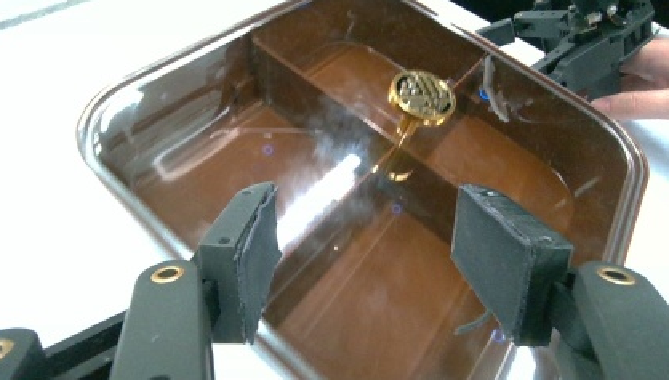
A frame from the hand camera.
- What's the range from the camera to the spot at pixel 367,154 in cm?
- 22.5 cm
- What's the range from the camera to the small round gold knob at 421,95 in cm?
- 16.7 cm
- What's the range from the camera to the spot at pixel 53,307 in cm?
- 17.5 cm
